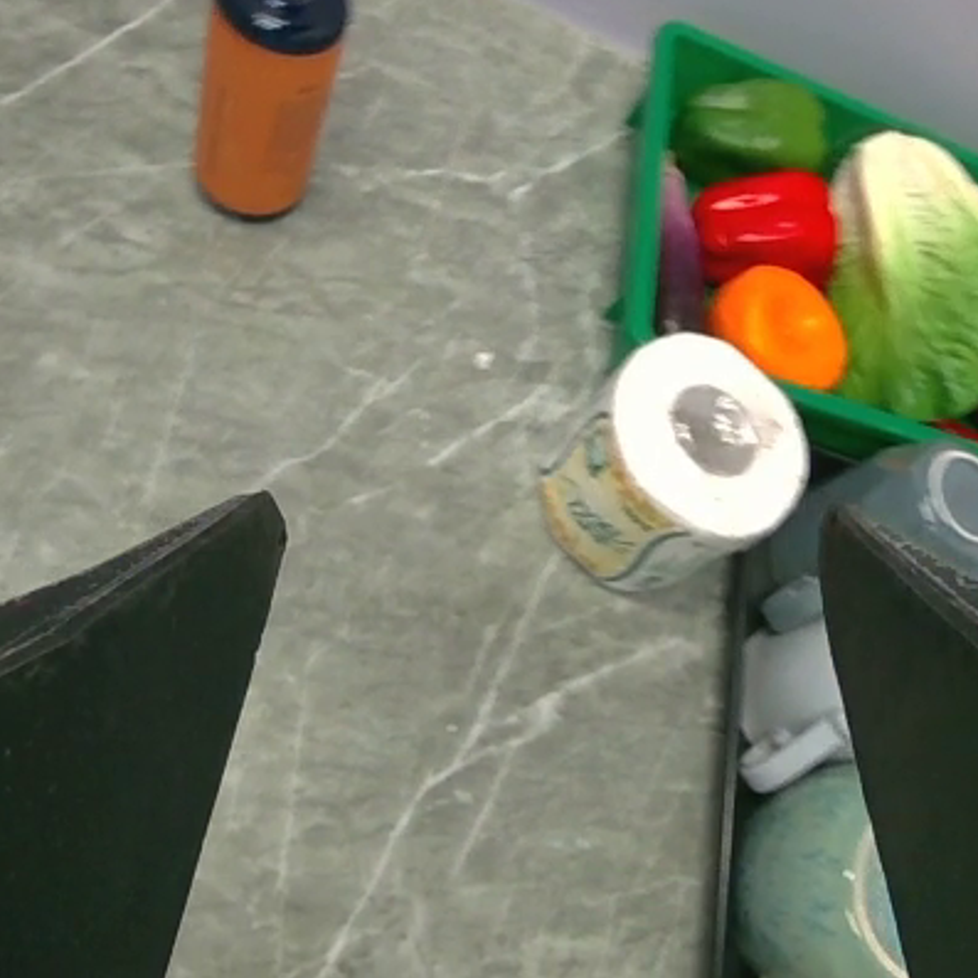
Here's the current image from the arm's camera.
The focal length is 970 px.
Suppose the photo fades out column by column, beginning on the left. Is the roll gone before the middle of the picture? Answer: no
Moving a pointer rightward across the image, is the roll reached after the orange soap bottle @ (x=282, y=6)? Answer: yes
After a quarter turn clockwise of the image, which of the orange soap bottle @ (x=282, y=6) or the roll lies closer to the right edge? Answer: the orange soap bottle
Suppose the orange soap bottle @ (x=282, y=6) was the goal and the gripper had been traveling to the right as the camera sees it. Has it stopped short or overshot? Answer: overshot
